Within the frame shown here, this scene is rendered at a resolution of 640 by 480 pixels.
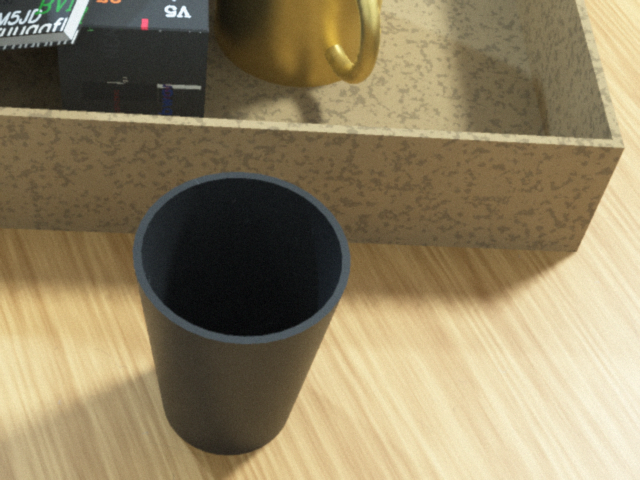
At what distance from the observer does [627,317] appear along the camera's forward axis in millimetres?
556

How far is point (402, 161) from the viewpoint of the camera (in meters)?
0.52

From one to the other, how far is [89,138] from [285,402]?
0.468 feet

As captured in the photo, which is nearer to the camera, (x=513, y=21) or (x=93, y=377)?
(x=93, y=377)

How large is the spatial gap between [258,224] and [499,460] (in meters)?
0.15

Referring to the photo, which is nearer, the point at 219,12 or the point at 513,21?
the point at 219,12

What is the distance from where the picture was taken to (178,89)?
552 millimetres

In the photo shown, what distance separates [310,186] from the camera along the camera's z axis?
20.93 inches

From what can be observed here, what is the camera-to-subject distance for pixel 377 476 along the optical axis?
0.49m

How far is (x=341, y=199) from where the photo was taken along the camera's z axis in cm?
53.9

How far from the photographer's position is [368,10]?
21.80 inches

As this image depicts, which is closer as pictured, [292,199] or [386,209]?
[292,199]

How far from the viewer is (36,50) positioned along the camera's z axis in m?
0.62

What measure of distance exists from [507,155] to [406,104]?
11.6cm

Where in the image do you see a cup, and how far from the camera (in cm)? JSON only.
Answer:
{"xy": [242, 286], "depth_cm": 48.9}

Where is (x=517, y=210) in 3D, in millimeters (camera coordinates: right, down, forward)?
(93, -14, 551)

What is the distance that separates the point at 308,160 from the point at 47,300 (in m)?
0.13

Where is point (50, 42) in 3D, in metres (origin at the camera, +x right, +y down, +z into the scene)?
(-0.117, -0.086, 0.510)
